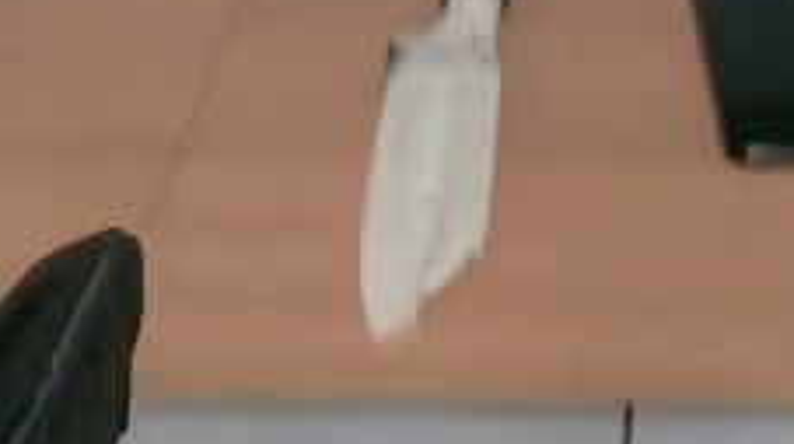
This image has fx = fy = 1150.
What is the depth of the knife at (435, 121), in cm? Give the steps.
Actual size ≈ 4.0 cm
Edges: (380, 113), (497, 130)
Apparent size = √((497 - 380)² + (130 - 113)²) = 118 px
Distance = focal length · actual size / apparent size = 1150 · 4.0 / 118 = 39.0 cm
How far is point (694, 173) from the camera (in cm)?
38.3
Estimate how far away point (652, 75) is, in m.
0.421
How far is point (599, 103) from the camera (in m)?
0.409
